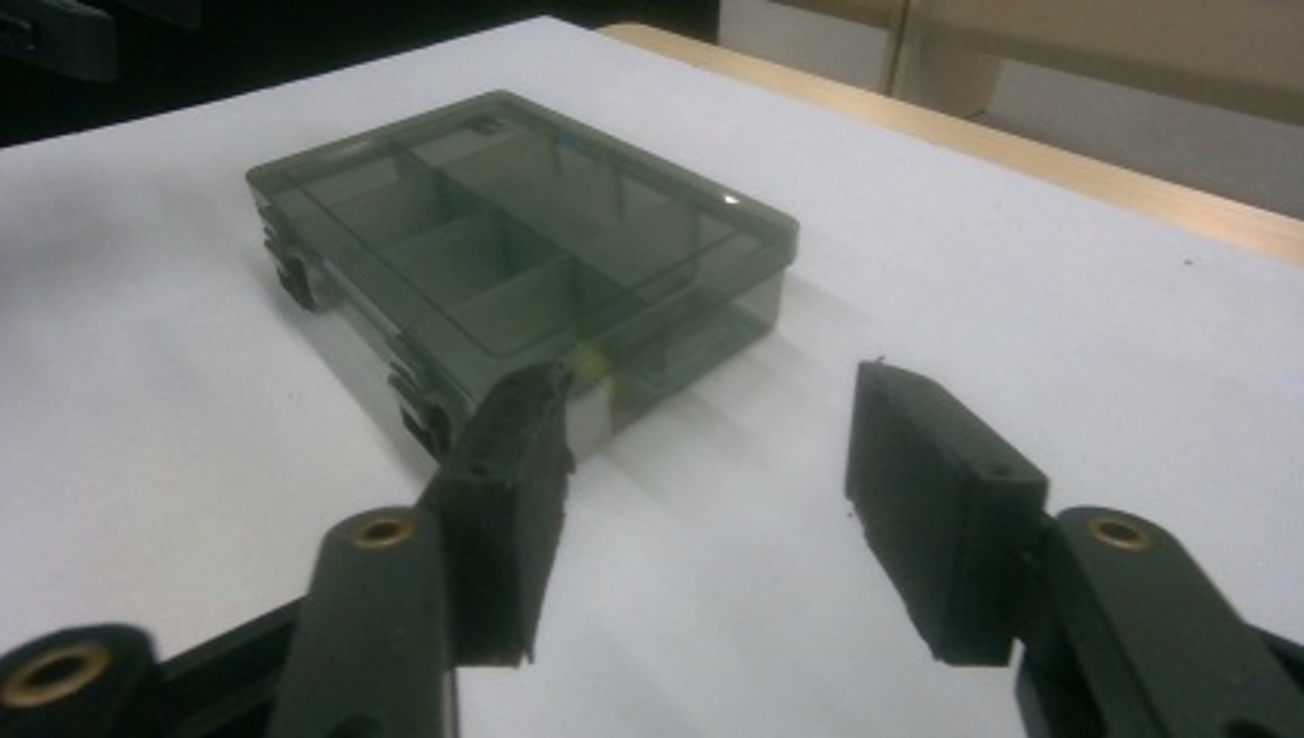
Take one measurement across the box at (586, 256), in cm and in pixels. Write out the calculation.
Physical size ≈ 14.9 cm
Edges: (367, 326), (754, 203)
Apparent size = √((754 − 367)² + (326 − 203)²) = 406 px
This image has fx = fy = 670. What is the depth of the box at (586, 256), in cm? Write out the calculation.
Distance = focal length × physical size / apparent size = 670 × 14.9 / 406 = 24.6 cm
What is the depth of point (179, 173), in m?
0.394
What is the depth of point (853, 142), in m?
0.394
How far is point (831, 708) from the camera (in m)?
0.163
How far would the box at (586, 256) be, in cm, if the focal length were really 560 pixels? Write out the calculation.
Distance = focal length × physical size / apparent size = 560 × 14.9 / 406 = 20.6 cm
